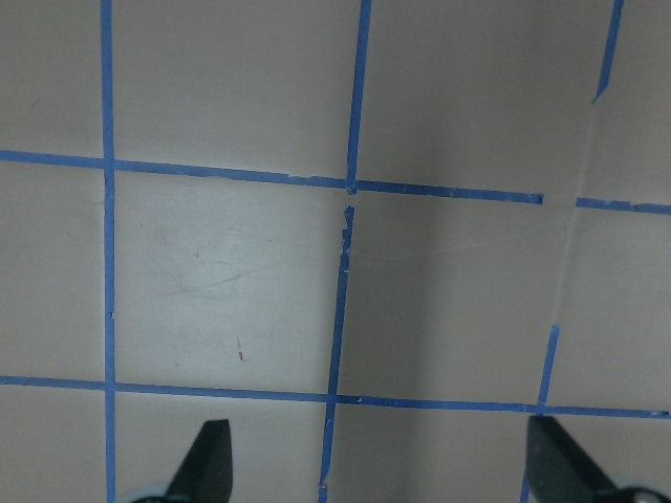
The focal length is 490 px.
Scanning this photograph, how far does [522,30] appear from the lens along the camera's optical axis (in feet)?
1.53

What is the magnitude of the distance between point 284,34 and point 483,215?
0.870 feet

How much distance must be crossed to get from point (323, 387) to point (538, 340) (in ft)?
0.80

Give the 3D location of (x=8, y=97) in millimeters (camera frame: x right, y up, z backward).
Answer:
(-311, 147, -456)

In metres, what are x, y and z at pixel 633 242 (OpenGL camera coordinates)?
(0.315, 0.012, -0.518)

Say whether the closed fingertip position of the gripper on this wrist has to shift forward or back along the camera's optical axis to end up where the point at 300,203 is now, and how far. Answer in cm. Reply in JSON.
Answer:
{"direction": "forward", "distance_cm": 33.2}

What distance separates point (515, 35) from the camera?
46.6 centimetres

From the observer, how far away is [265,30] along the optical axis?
0.46 meters

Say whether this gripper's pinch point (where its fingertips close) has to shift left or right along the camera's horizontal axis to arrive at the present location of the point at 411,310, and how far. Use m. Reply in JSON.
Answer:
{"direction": "right", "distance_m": 0.066}

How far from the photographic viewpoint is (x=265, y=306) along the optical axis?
1.685ft

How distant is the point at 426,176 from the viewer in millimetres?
491

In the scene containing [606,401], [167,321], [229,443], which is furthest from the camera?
[606,401]

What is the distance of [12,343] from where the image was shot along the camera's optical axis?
508 millimetres

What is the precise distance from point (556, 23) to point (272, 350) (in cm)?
43.4

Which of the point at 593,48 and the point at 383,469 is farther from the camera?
the point at 383,469

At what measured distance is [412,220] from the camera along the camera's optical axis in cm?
50.1

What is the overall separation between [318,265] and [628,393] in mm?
388

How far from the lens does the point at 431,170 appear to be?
0.49 metres

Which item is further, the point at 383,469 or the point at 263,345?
the point at 383,469

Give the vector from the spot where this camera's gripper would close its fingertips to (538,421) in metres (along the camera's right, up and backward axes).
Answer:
(0.044, 0.010, 0.023)

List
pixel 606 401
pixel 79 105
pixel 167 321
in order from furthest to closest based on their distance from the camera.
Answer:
pixel 606 401, pixel 167 321, pixel 79 105

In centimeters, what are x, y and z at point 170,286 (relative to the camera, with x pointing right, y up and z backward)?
(-17.4, -3.4, -50.4)

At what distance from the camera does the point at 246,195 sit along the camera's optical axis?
0.49 m

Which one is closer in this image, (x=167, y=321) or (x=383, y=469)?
(x=167, y=321)

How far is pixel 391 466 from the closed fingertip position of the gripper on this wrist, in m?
0.45

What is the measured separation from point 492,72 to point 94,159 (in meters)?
0.40

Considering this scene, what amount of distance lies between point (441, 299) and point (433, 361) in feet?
0.23
